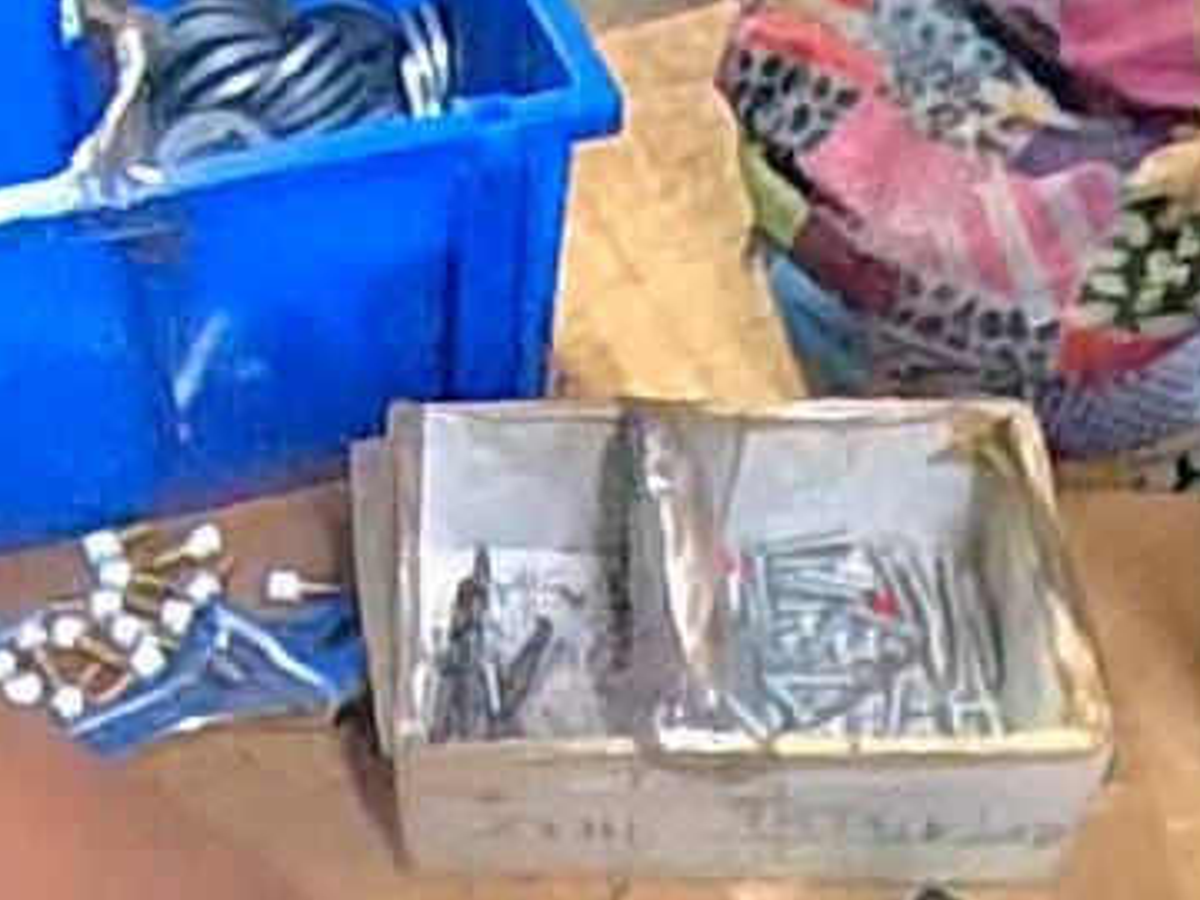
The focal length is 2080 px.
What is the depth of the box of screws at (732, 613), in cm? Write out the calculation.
Endpoints: (362, 642), (1097, 647)
True size ≈ 24.8 cm
Size in the image = √((1097 − 362)² + (647 − 642)²) = 735 px
Distance = focal length × true size ÷ size in the image = 2080 × 24.8 ÷ 735 = 70.2 cm
